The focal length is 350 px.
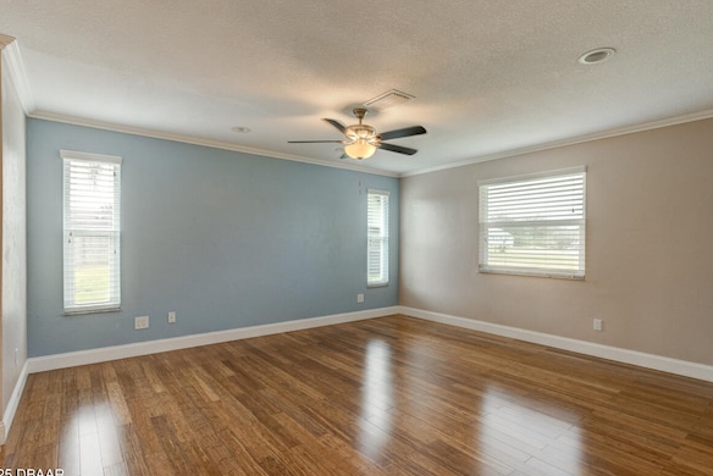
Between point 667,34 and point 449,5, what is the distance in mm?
1426

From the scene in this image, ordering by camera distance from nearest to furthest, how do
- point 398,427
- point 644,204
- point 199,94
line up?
point 398,427 < point 199,94 < point 644,204

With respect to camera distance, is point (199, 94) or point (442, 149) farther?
point (442, 149)

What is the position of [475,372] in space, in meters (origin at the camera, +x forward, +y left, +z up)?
(3.66, -1.23, -1.39)

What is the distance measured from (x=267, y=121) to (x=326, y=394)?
2.83 metres

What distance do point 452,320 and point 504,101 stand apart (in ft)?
11.8

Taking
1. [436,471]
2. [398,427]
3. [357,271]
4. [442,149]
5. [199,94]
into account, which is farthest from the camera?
[357,271]

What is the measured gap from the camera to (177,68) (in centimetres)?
271

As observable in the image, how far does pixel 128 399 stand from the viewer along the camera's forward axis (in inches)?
118

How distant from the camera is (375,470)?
208 cm

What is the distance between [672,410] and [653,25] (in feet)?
9.36

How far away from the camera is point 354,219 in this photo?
6129mm

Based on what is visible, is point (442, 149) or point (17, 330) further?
point (442, 149)

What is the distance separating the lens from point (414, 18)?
2.05 meters

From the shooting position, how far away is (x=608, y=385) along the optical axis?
3335 mm

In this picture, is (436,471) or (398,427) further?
(398,427)

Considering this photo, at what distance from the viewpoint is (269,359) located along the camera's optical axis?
404 centimetres

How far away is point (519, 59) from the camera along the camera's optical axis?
2494mm

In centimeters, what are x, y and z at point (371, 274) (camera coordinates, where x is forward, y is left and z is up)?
(640, -28, -65)

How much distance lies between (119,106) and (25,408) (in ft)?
8.94

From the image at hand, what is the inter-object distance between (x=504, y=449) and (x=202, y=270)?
3861 millimetres

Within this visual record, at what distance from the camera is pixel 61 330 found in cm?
372

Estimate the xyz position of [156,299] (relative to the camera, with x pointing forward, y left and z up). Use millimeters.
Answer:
(4268, 2396, -741)
